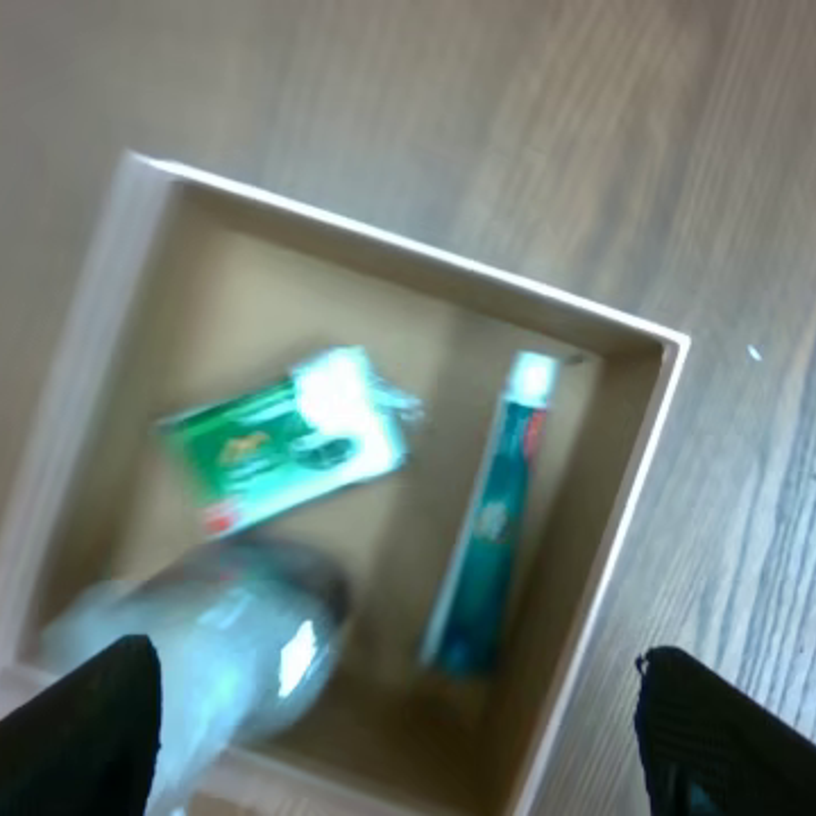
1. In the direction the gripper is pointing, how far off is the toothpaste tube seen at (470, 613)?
191 millimetres
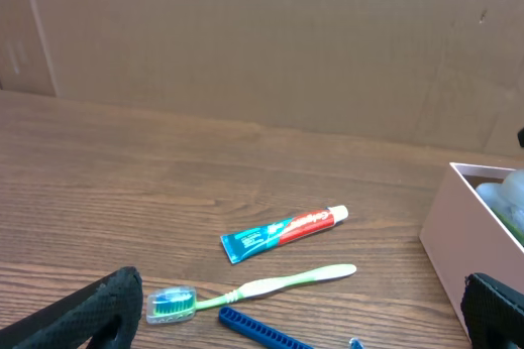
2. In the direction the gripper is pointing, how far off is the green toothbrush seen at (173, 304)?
107 millimetres
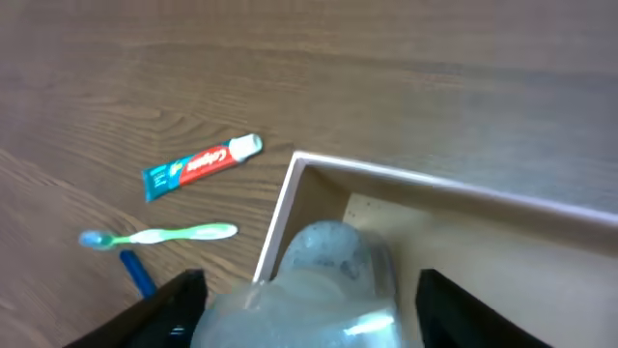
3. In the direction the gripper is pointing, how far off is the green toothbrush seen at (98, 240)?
191 millimetres
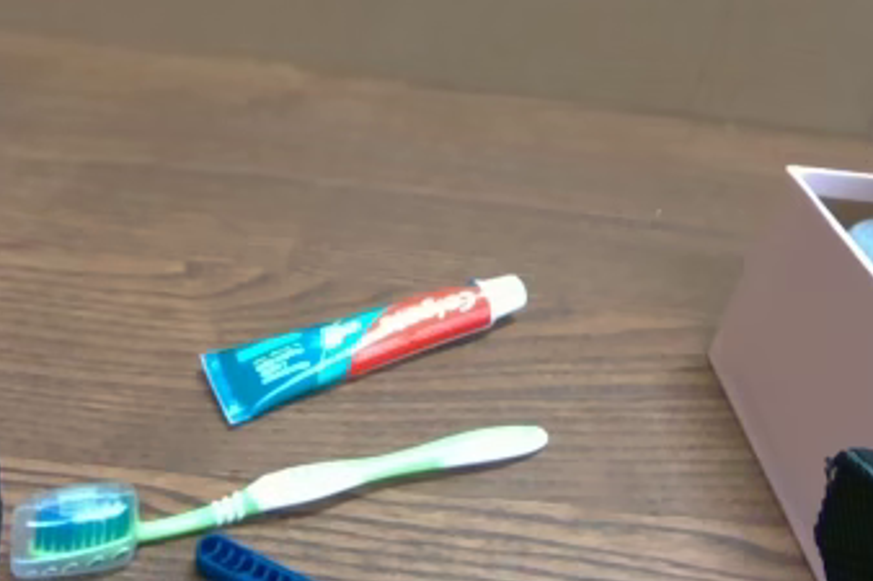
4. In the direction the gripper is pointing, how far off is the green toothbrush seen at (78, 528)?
107 millimetres
